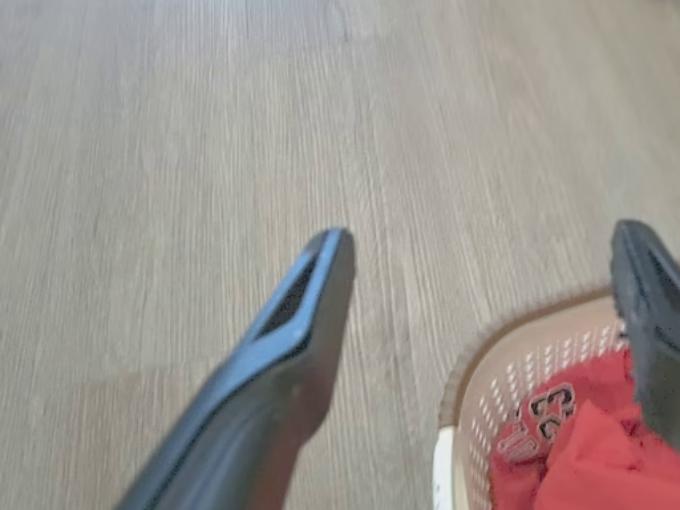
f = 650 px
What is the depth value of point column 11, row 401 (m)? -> 0.612
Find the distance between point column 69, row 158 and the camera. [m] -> 0.720
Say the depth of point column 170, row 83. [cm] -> 73.7
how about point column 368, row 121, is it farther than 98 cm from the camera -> No
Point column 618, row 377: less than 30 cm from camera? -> No
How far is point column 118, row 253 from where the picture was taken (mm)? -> 652
